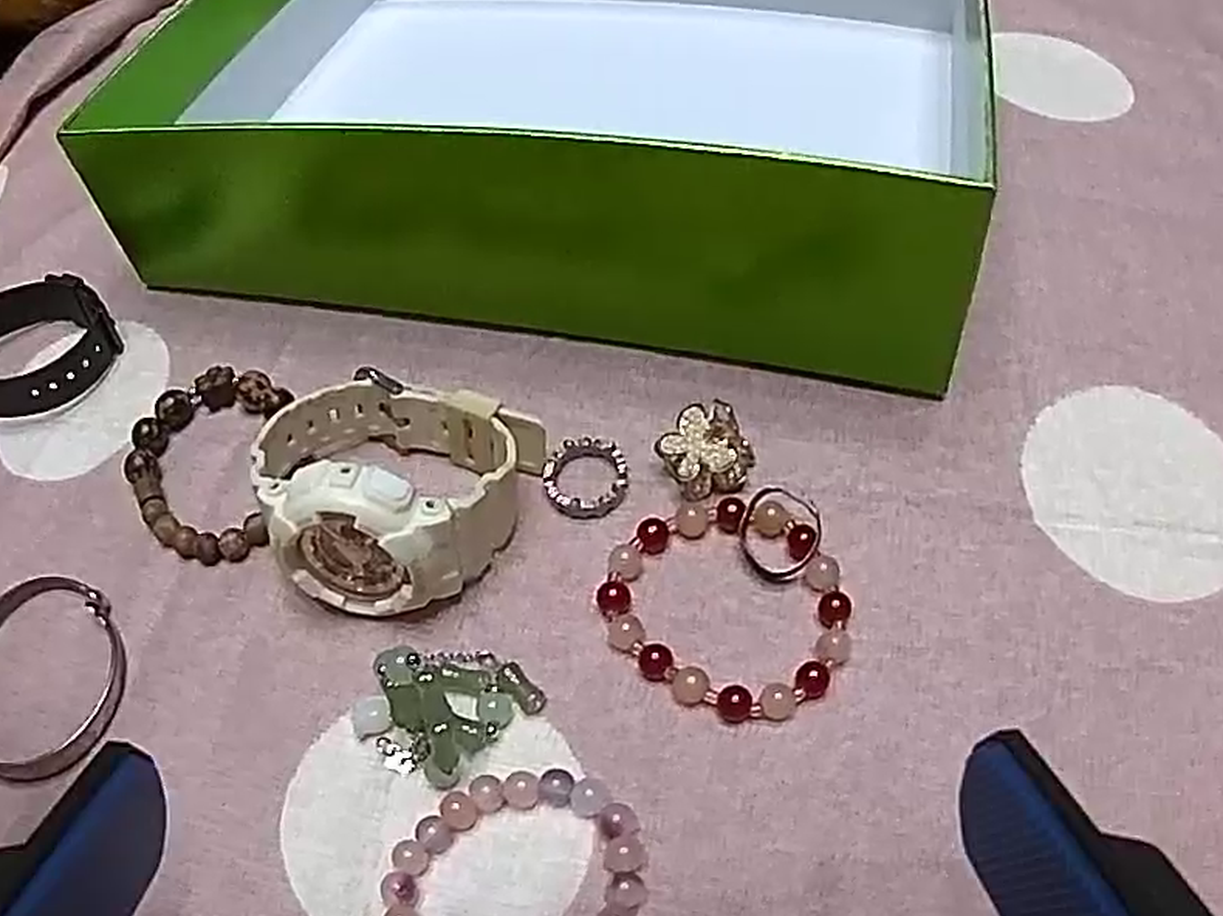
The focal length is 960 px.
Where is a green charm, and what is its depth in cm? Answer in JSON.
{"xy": [443, 707], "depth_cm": 20.8}
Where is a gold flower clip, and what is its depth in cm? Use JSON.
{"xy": [706, 444], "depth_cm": 23.4}
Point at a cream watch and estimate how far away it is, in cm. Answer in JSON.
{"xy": [381, 499], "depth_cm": 20.7}
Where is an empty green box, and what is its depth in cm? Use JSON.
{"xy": [551, 228], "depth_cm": 23.9}
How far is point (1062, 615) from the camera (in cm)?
20.7
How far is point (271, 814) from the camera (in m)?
0.21
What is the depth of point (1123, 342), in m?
0.25
